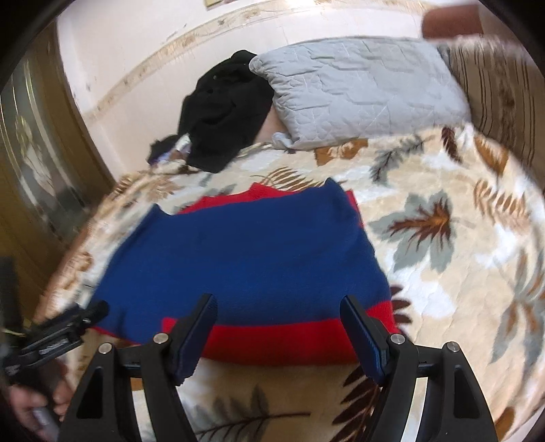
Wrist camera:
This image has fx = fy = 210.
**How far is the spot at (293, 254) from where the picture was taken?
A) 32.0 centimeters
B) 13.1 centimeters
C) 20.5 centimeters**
C)

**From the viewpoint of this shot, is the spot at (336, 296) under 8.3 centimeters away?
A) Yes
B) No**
B)

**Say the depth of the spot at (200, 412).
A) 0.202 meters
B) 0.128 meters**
B)

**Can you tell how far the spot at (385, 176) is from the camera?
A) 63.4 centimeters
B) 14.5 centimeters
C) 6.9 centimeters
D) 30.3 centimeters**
D)

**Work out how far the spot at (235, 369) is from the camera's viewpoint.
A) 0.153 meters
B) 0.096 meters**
A)

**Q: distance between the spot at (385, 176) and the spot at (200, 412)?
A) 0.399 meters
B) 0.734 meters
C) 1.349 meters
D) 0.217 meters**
A)

